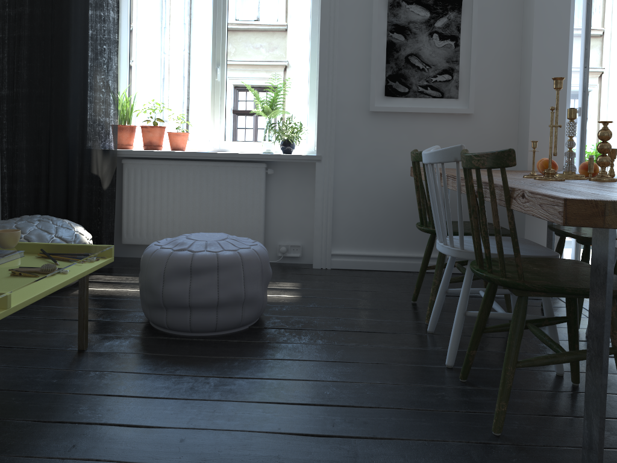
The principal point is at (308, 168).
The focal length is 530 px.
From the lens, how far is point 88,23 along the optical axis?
351 cm

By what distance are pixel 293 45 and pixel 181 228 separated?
5.27 feet

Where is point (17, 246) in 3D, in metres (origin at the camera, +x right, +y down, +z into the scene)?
(-4.34, 1.16, 7.92)

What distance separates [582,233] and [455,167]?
3.69 ft

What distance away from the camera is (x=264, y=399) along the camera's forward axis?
5.61ft

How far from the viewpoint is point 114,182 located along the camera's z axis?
11.6 feet

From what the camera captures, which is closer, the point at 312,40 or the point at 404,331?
the point at 404,331

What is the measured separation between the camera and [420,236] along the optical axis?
11.8ft

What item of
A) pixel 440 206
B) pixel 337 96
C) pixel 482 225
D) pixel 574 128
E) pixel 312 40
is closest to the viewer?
pixel 482 225

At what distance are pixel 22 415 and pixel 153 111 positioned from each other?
8.72 ft

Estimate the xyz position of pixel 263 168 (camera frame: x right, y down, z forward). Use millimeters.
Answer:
(-312, 2, 3643)

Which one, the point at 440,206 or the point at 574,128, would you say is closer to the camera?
the point at 440,206

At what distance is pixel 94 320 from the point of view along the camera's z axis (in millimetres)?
2420

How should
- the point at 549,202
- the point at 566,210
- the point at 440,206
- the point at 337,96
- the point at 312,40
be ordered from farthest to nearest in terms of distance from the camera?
the point at 312,40 > the point at 337,96 > the point at 440,206 > the point at 549,202 > the point at 566,210

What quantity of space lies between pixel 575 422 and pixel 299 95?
2940 millimetres

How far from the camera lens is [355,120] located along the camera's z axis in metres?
3.58

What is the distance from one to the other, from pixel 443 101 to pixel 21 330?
274cm

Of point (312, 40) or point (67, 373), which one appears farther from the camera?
point (312, 40)

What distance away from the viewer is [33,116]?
352cm

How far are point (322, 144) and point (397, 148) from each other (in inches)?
20.0

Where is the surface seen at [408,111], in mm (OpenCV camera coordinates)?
(668, -375, 3535)

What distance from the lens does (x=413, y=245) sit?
3600 millimetres

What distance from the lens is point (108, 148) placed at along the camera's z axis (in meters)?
3.49
